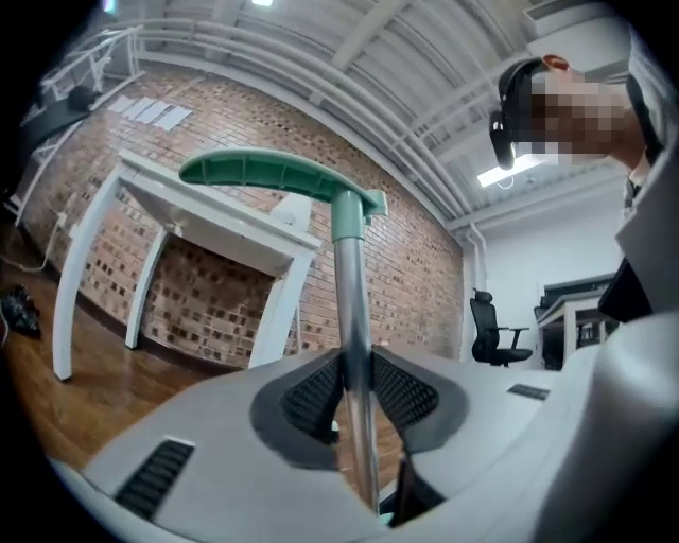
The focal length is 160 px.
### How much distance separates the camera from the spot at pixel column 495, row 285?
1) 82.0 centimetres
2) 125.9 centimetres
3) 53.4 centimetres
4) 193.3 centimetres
4

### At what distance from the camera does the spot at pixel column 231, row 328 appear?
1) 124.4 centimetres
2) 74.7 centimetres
2

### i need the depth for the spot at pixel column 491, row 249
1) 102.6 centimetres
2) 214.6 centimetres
2

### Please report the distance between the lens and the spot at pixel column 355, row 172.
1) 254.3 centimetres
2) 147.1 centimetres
2

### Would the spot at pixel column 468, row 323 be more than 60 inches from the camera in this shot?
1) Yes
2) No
1

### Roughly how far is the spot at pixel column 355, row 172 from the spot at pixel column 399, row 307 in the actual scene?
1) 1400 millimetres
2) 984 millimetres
1

